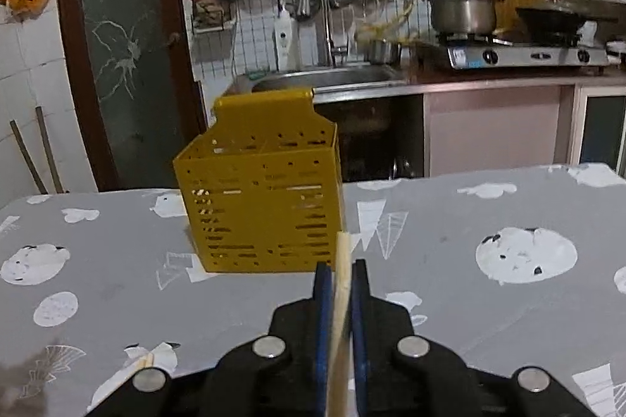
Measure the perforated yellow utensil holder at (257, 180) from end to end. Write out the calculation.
Physical size ~ 18.3 cm
Opposite edges: (250, 94), (267, 271)
Size in the image = sqrt((267 - 250)**2 + (271 - 94)**2) = 178 px
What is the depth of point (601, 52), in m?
1.20
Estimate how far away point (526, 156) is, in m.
1.32
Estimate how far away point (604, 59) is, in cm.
119.6
